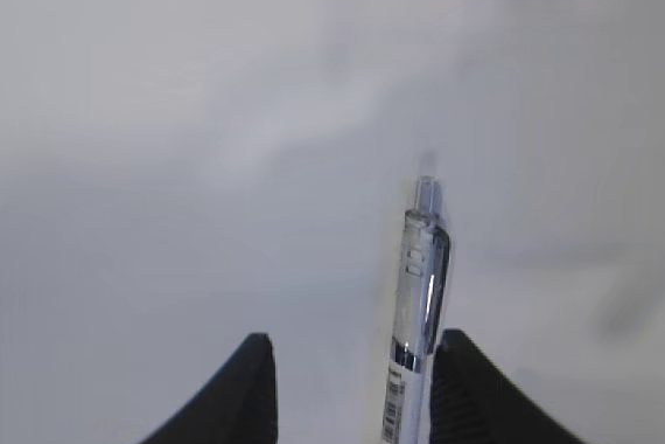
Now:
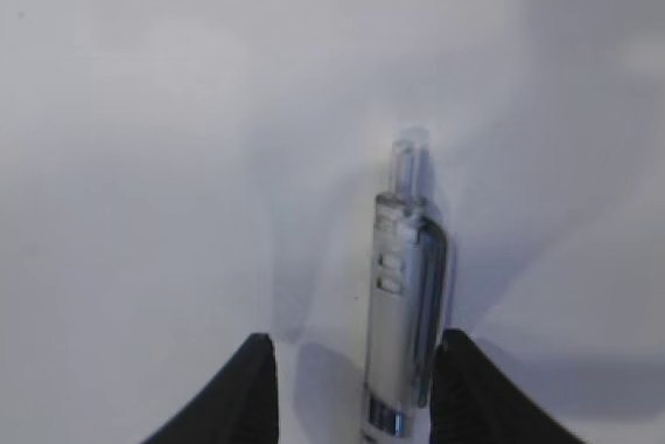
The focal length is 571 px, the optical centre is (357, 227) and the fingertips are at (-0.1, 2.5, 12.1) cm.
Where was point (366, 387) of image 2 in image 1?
[394, 339]
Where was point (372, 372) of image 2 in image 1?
[398, 327]
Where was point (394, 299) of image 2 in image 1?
[416, 279]
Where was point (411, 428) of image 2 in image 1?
[421, 367]
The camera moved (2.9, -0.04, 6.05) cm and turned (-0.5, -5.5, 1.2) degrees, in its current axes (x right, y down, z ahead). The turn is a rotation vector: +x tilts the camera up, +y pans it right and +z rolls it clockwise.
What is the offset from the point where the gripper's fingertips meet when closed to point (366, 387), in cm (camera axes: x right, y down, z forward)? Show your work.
Match in image 1: (394, 339)
Lens distortion: small
Corrected for the turn = (394, 339) rotated by (0.5, 5.5, -1.2) degrees = (452, 334)
Parallax in x = 452 - 366 = 86 px
Pixels from centre = 452 - 357 = 95 px
Depth = (focal length * move right - pixels from centre * move ahead) / parallax = (571 * 2.9 - 95 * 6.05) / 86 = (1655.9 - 574.75) / 86 = 1081.15 / 86 = 12.6 cm
Right of the camera = (x - centre x) * depth / focal length = (366 - 357) * 12.6 / 571 = 0.2 cm
Down from the camera = (y - centre y) * depth / focal length = (387 - 227) * 12.6 / 571 = 3.5 cm
From the fingertips = (right, down, depth) - fingertips = (0.2, 3.5, 12.6) - (-0.1, 2.5, 12.1) = (0.3, 1.0, 0.5) cm
Would the fingertips close on that exact spot? maybe
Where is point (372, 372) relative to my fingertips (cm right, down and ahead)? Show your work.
Match in image 1: (398, 327)
Lens distortion: small
Corrected for the turn = (398, 327) rotated by (0.5, 5.5, -1.2) degrees = (456, 322)
Parallax in x = 456 - 372 = 84 px
Pixels from centre = 456 - 357 = 99 px
Depth = (focal length * move right - pixels from centre * move ahead) / parallax = (571 * 2.9 - 99 * 6.05) / 84 = (1655.9 - 598.95) / 84 = 1056.95 / 84 = 12.6 cm
Right of the camera = (x - centre x) * depth / focal length = (372 - 357) * 12.6 / 571 = 0.3 cm
Down from the camera = (y - centre y) * depth / focal length = (372 - 227) * 12.6 / 571 = 3.2 cm
From the fingertips = (right, down, depth) - fingertips = (0.3, 3.2, 12.6) - (-0.1, 2.5, 12.1) = (0.4, 0.7, 0.5) cm
Would the fingertips close on that exact spot? yes
